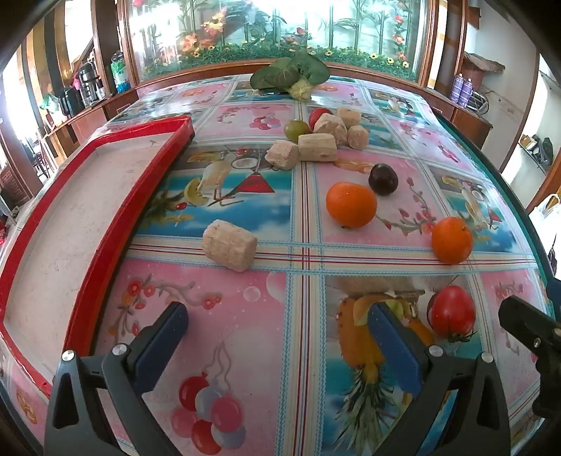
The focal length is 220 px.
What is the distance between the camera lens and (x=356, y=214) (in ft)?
0.428

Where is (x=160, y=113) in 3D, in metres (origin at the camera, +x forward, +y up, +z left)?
(0.317, 0.247, 0.225)

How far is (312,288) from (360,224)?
0.053 metres

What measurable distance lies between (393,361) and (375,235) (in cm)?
9.2

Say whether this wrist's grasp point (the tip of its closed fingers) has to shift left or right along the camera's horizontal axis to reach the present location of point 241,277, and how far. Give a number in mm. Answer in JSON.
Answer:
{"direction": "left", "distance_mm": 21}

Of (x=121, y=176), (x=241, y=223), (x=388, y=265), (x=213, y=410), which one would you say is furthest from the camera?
(x=121, y=176)

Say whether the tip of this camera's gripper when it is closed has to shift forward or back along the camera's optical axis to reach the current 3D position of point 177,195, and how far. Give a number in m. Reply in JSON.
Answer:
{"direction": "forward", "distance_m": 0.037}

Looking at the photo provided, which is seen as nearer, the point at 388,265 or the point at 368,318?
the point at 368,318

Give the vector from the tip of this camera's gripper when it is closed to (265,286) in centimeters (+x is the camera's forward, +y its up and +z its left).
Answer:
(-0.9, 0.9, 0.7)

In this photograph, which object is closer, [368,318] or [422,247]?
[368,318]

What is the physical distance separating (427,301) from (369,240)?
59 millimetres

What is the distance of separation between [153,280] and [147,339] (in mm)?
60

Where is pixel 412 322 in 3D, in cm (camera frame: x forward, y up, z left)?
(10.4, -4.9, -8.1)

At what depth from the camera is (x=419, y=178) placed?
18.8 centimetres

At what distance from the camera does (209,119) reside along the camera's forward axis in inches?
10.64

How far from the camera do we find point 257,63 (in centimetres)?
85.1

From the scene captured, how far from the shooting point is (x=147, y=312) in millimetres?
108

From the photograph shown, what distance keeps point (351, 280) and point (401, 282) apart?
3.6cm

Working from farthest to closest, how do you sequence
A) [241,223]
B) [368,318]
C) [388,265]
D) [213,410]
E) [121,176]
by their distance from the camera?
[121,176] > [241,223] > [388,265] > [368,318] > [213,410]

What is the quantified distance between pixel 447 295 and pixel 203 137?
11.13 inches

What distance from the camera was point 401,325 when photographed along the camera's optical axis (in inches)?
3.17

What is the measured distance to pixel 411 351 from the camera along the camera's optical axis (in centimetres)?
6.3

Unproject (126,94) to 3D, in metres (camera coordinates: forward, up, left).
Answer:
(0.865, 0.928, 0.954)

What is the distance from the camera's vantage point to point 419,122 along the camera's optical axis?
0.999ft

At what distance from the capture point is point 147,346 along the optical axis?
67 millimetres

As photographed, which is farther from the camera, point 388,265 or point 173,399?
point 388,265

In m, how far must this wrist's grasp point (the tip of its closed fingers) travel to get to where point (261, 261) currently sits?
0.024
